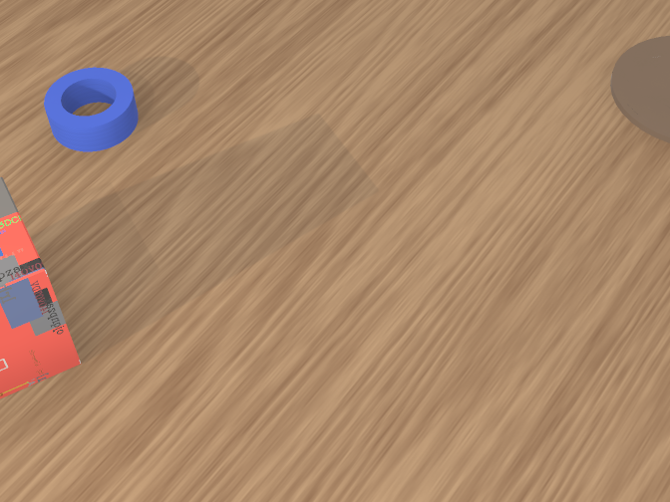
A string stretched from the surface at (349, 475) to the surface at (137, 354) would measure one hundred twenty-two millimetres.
Between the surface at (137, 354) and the surface at (8, 287), the more distant from the lens is the surface at (137, 354).
Taking depth into account, the surface at (620, 375) and the surface at (41, 238) are three hundred six millimetres apart.
Of the surface at (41, 238) and the surface at (349, 475), the one farther from the camera is the surface at (41, 238).
Relative to the camera, the surface at (22, 382) sits at a depth of four hundred seventy-eight millimetres.
